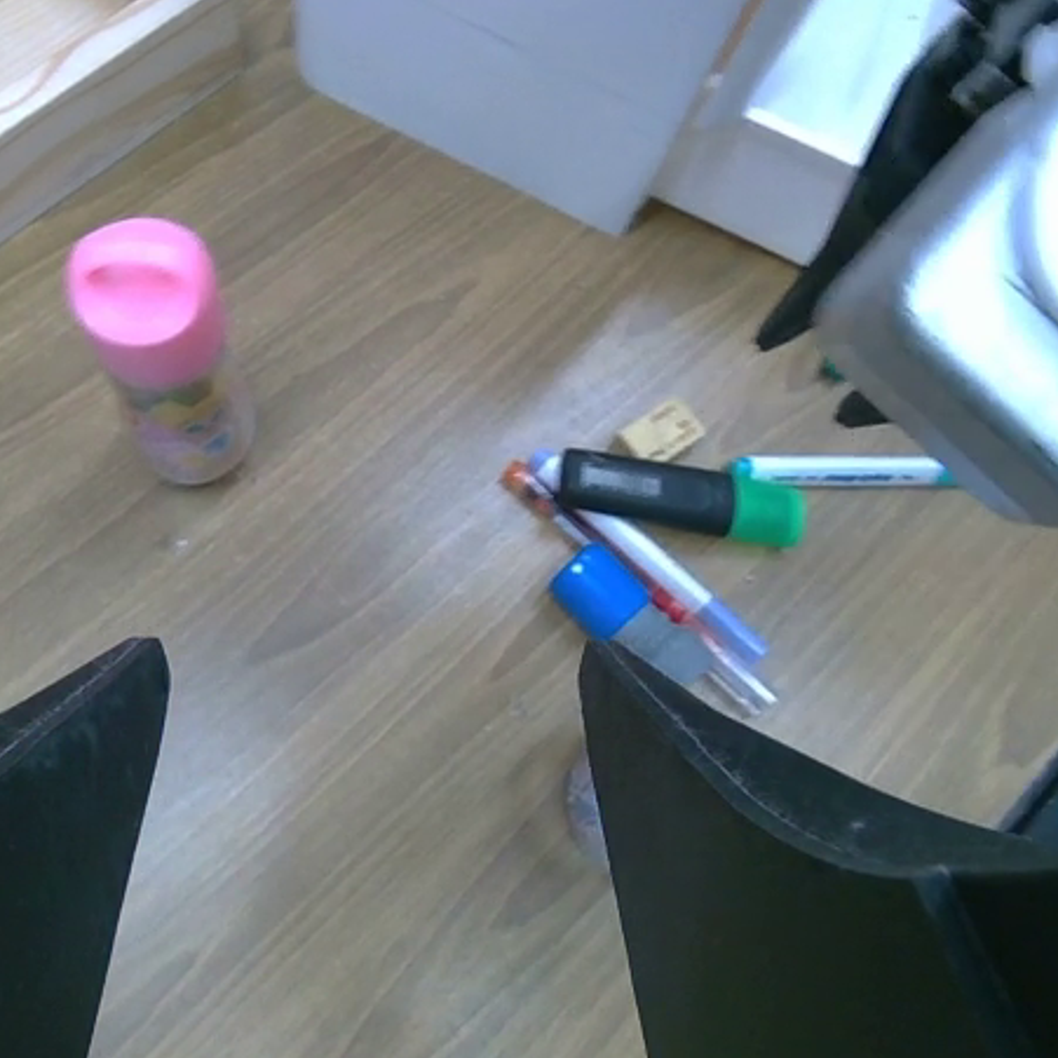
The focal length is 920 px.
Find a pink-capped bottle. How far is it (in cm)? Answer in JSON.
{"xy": [139, 275], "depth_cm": 25.6}
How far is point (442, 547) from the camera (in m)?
0.376
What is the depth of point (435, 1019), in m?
0.329
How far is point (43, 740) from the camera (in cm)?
10.1
